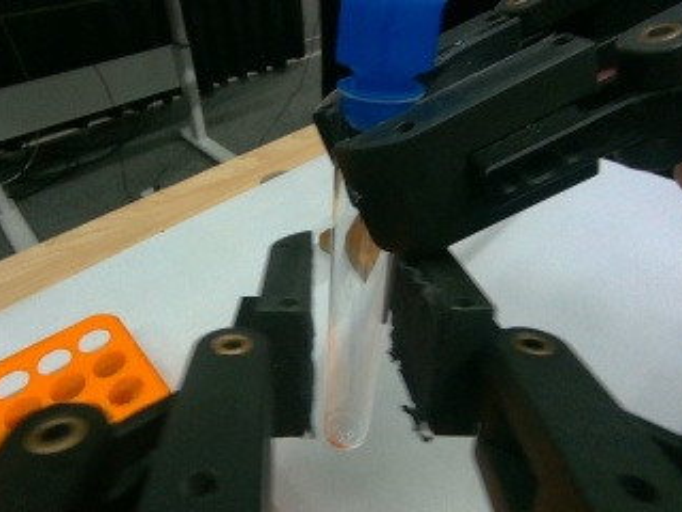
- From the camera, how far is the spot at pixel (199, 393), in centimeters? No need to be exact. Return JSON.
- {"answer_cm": 6}
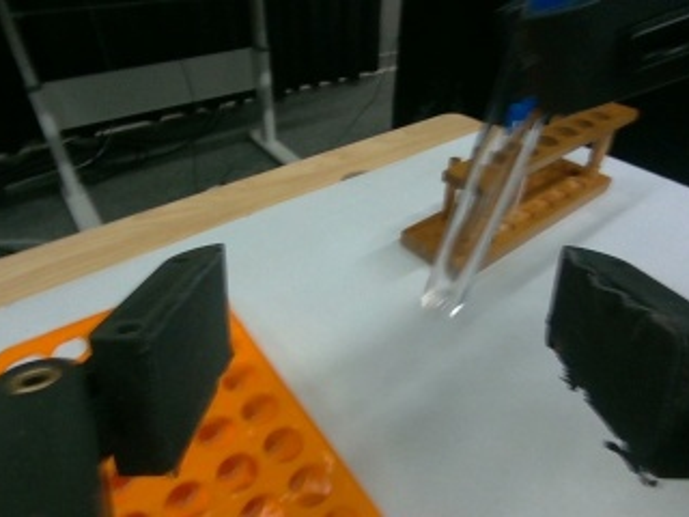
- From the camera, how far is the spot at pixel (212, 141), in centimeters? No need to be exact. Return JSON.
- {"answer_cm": 202}
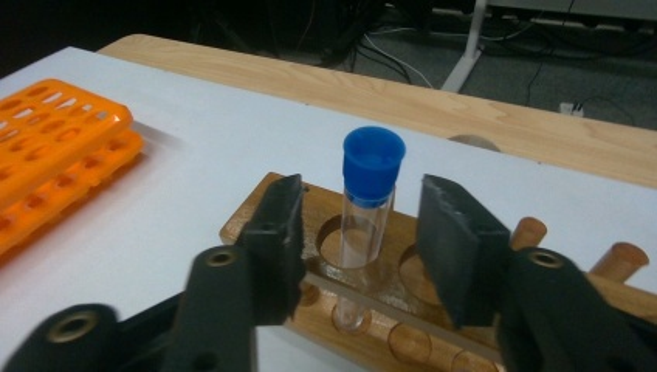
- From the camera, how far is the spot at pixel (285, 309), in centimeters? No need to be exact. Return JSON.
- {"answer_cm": 8}
